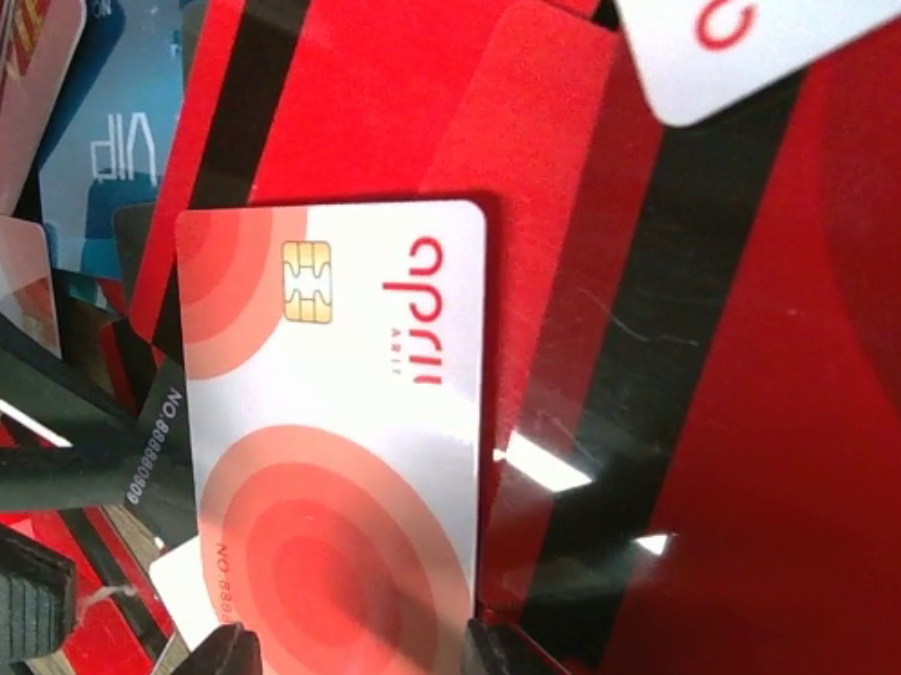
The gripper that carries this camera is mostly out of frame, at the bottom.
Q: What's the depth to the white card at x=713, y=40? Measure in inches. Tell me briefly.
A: The depth is 2.5 in.
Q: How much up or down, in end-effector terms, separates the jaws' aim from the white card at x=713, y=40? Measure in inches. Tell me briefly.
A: Nudge it 3.0 in up.
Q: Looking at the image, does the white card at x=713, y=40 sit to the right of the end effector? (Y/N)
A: Y
